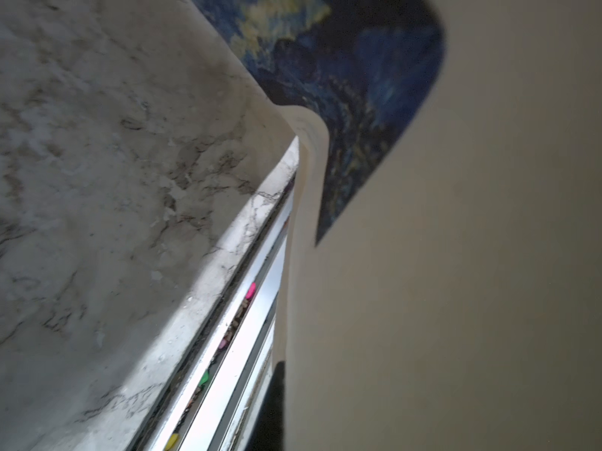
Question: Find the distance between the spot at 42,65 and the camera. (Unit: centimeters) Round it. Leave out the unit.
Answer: 14

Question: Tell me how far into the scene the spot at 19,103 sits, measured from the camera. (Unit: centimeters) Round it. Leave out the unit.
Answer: 13

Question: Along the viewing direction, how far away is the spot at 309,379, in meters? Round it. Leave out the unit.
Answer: 0.07

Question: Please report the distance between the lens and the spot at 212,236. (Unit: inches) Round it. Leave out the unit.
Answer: 8

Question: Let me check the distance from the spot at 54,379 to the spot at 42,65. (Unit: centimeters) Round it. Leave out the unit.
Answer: 15

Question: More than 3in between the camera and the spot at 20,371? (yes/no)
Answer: Yes

